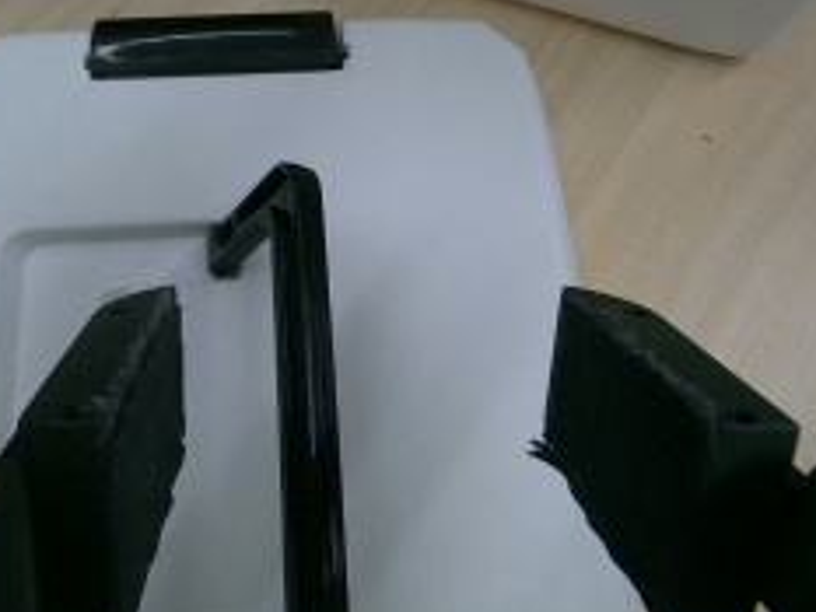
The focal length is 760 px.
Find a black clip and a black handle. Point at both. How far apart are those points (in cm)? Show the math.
Black clip: at (215, 43), depth: about 20.4 cm
Black handle: at (306, 438), depth: about 12.8 cm
Gap across the image: about 9.5 cm
Depth gap = 20.4 - 12.8 = 7.6 cm
Total distance = sqrt(gap across the image^2 + depth gap^2) = sqrt(9.5^2 + 7.6^2) = 12.2 cm
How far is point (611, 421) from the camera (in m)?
0.089
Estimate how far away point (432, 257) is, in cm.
18.9
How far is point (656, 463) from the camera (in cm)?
7.9
